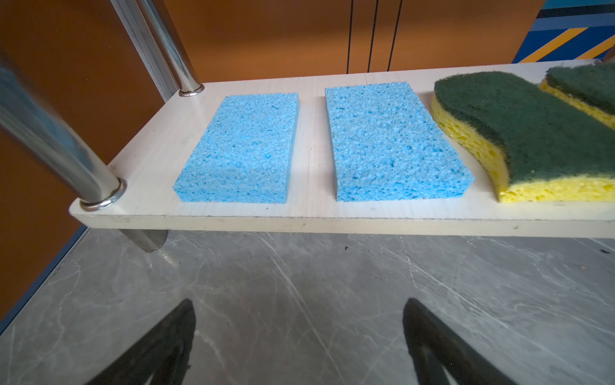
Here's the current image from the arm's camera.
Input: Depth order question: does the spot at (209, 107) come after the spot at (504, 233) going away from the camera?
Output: Yep
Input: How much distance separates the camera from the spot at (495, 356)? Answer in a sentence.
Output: The image puts the spot at (495, 356) at a depth of 133 mm.
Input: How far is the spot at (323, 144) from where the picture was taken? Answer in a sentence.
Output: Looking through the camera, the spot at (323, 144) is about 176 mm away.
